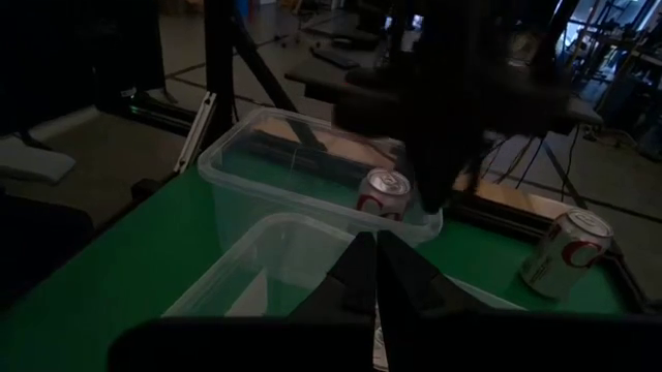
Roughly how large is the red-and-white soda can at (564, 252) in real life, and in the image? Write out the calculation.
Real span ≈ 12.9 cm
Opposite edges: (531, 287), (598, 217)
Apparent span = √((598 − 531)² + (287 − 217)²) = 97 px
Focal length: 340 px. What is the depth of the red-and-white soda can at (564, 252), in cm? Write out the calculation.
Distance from the camera = focal length × real span / apparent span = 340 × 12.9 / 97 = 45.2 cm
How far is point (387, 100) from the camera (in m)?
0.23
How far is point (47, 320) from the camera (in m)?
0.33
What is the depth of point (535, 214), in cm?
62.5
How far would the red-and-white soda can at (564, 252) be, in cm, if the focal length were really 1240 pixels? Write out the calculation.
Distance from the camera = focal length × real span / apparent span = 1240 × 12.9 / 97 = 164.9 cm
